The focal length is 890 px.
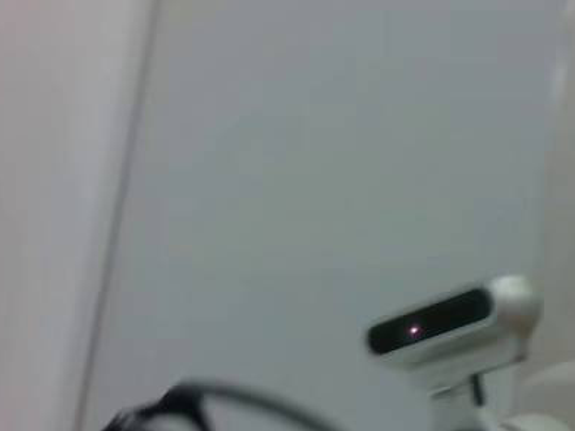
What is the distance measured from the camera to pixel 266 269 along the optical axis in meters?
0.825

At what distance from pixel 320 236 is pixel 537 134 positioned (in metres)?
0.213

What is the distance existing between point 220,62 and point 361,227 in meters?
0.207

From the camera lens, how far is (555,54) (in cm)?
78.2

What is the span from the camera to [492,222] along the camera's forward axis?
2.558 ft

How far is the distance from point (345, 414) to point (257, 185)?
0.226 meters

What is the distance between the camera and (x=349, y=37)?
827 millimetres

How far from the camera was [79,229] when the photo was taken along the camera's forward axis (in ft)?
2.671

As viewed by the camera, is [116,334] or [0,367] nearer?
[0,367]

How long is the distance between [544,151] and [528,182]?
30mm

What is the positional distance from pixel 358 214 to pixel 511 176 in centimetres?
13.9

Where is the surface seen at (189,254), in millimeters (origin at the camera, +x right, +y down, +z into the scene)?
(-91, 37, 844)

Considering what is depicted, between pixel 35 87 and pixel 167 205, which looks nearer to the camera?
pixel 35 87

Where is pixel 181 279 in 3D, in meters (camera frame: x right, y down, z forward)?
(-0.100, 0.060, 0.844)

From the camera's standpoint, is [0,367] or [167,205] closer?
[0,367]

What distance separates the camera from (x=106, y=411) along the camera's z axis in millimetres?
849

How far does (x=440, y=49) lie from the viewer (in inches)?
31.67

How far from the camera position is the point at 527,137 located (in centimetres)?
77.9

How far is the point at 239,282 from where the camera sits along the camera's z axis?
2.723ft

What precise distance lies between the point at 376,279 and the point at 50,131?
30.2cm

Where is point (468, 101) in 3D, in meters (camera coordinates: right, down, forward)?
(0.161, -0.101, 0.793)
